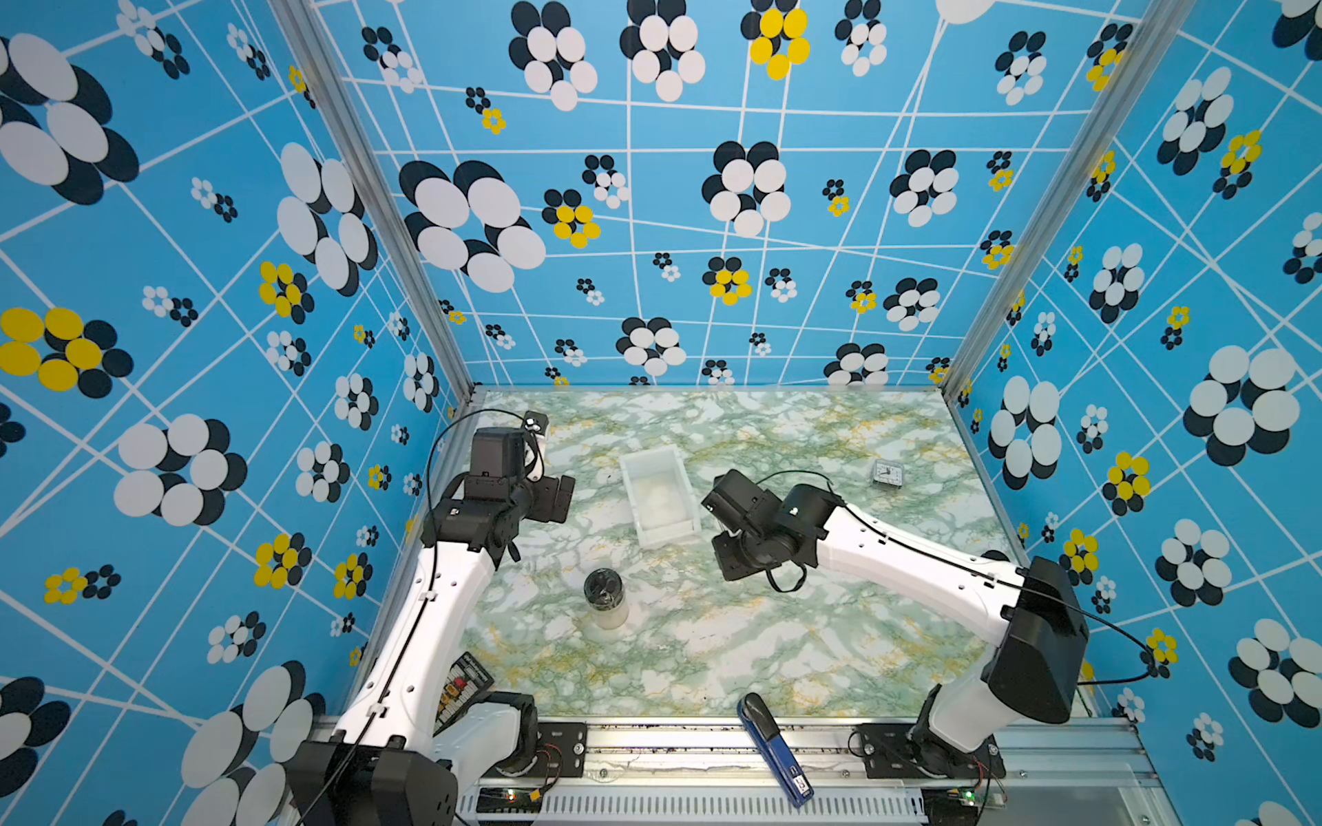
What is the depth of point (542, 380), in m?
1.242
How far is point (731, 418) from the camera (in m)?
1.170
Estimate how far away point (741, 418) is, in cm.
117.2
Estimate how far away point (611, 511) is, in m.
1.015
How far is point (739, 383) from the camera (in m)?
1.272
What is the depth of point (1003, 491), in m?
1.067
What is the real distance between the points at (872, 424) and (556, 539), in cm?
73.5
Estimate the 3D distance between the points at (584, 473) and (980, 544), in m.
0.791
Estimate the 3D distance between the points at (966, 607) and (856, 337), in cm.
80.9
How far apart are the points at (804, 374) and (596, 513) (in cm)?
61.1
